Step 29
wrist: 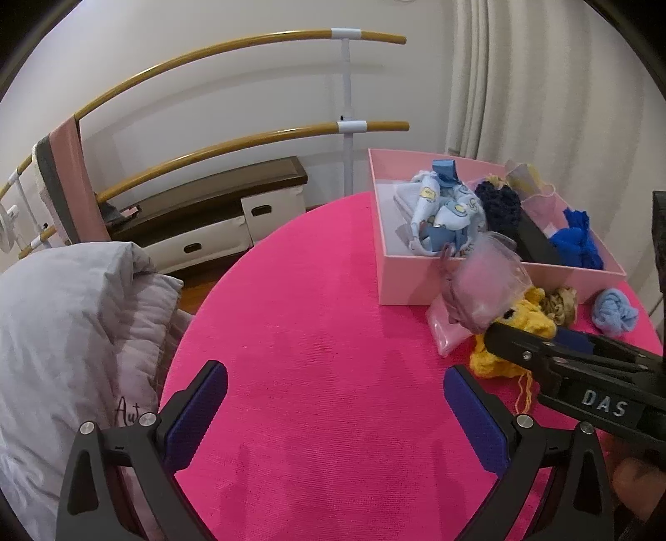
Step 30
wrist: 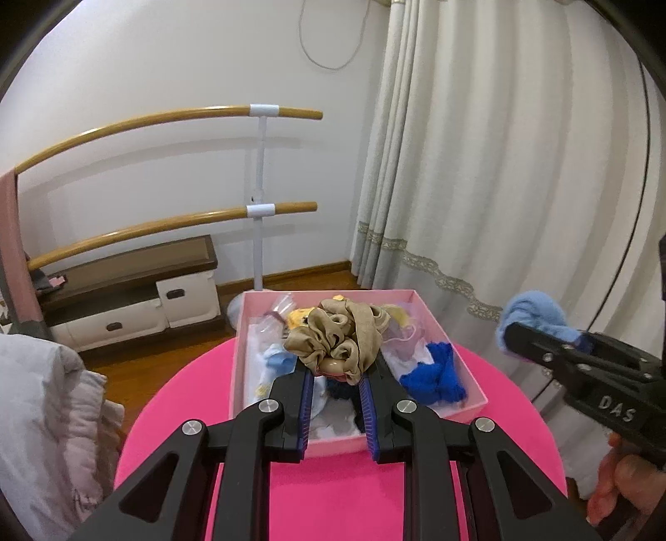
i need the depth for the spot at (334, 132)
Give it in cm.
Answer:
136.5
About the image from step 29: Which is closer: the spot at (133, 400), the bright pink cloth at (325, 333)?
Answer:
bright pink cloth at (325, 333)
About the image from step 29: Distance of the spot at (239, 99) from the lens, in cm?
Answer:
100.2
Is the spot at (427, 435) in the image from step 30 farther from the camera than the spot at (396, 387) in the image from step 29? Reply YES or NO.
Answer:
NO
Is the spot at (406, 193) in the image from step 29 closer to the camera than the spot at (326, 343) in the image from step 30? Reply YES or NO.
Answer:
NO
